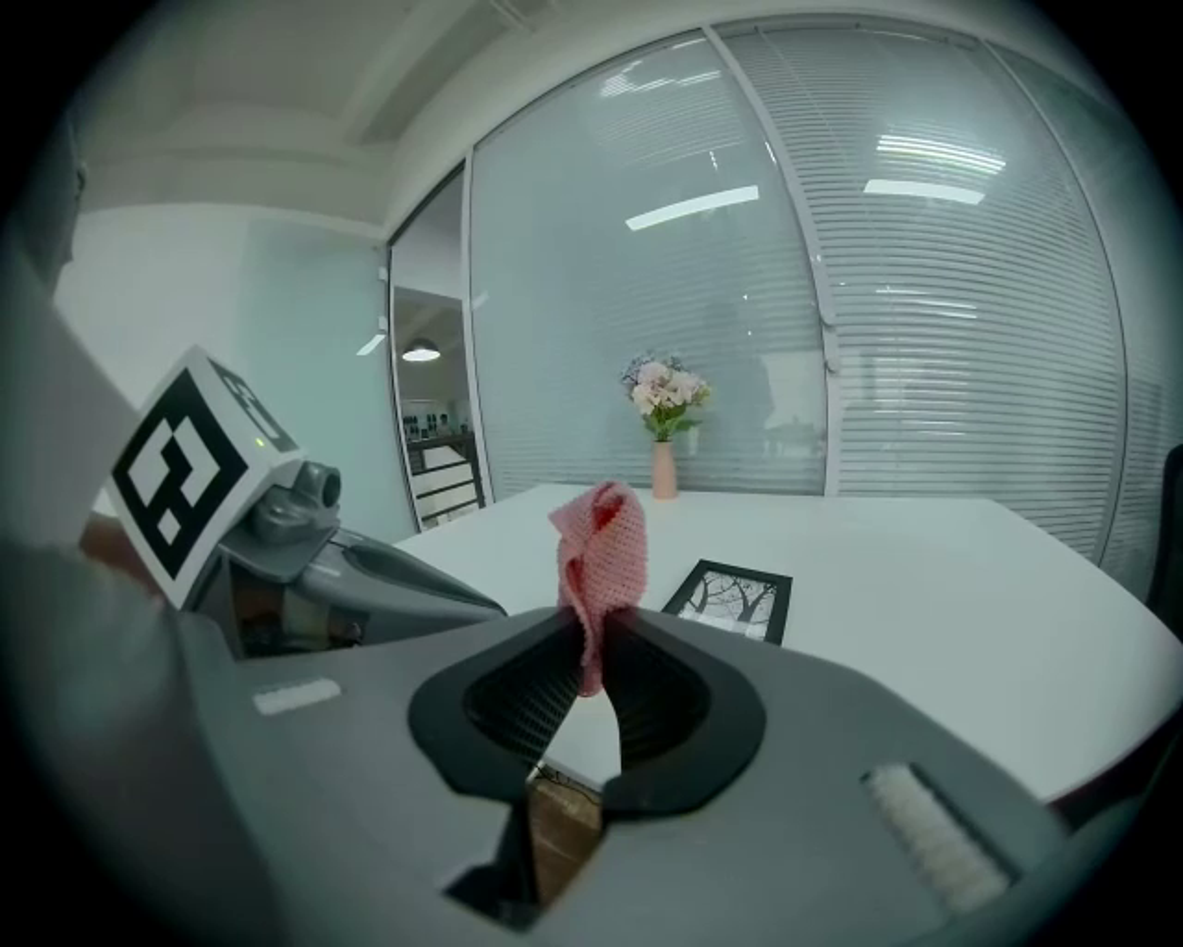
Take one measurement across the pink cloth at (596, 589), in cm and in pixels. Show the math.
Physical span ~ 3.4 cm
Edges: (559, 593), (646, 584)
Apparent span = sqrt((646 - 559)**2 + (593 - 584)**2) = 87 px
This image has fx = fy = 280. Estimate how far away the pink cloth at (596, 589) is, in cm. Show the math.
Distance from the camera = focal length * physical span / apparent span = 280 * 3.4 / 87 = 10.9 cm
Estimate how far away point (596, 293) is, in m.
0.691
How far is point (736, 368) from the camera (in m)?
0.563
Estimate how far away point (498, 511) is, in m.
0.640
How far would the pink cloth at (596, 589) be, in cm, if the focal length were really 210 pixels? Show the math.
Distance from the camera = focal length * physical span / apparent span = 210 * 3.4 / 87 = 8.2 cm
